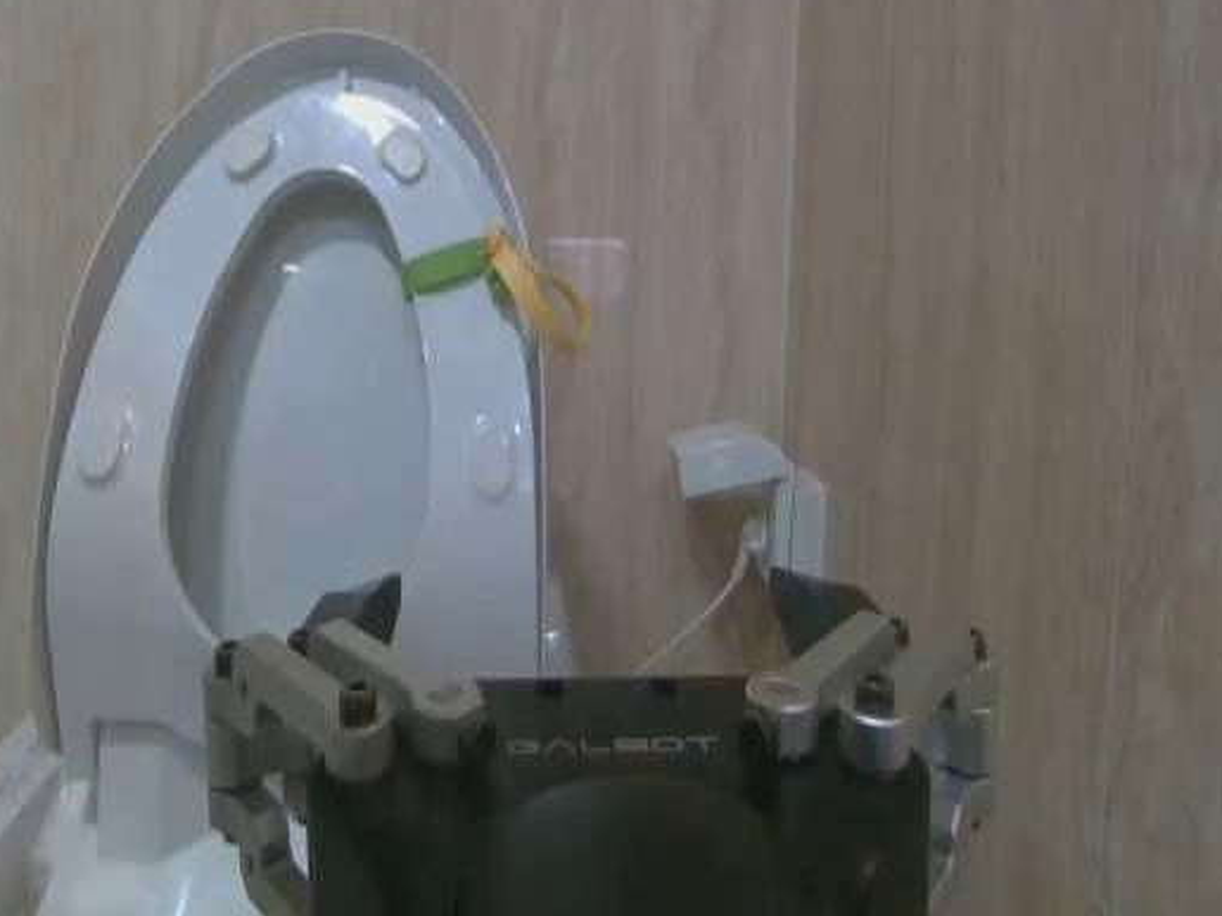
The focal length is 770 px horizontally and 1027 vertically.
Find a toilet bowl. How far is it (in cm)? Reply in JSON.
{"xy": [281, 433], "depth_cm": 64.6}
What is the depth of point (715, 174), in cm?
90.8
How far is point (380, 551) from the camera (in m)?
0.632
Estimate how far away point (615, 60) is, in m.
0.910
